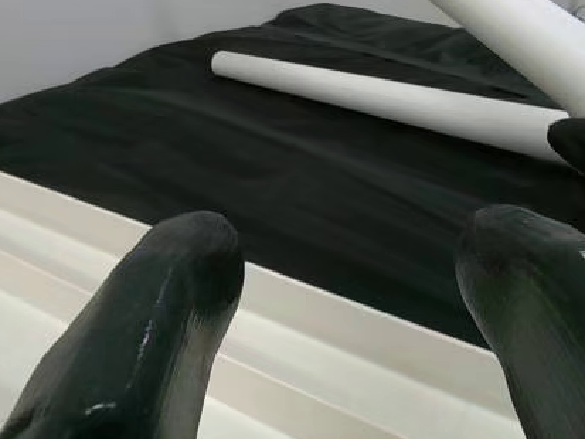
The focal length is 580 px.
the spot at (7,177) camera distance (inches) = 12.8
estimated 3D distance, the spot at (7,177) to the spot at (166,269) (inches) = 11.4
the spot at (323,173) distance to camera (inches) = 14.5
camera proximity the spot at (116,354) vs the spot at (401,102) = spot at (116,354)
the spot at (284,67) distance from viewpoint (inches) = 18.2
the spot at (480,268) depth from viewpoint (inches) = 3.6
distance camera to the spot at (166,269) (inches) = 3.0
